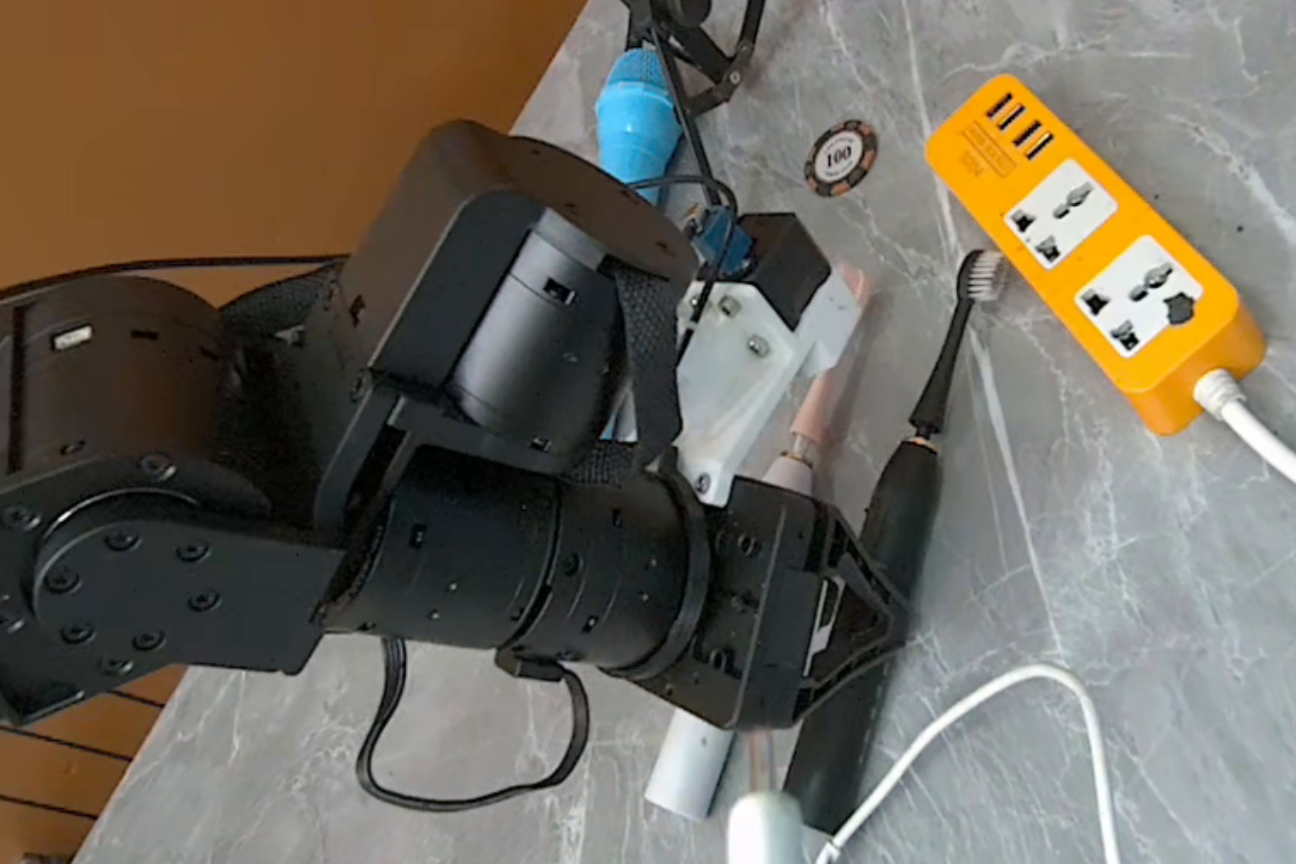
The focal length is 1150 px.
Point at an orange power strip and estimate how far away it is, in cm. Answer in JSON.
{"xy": [1138, 293], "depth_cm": 39.8}
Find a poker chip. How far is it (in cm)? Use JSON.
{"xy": [841, 159], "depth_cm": 55.8}
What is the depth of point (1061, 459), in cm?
42.2
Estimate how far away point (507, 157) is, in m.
0.264
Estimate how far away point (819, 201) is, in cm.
55.6
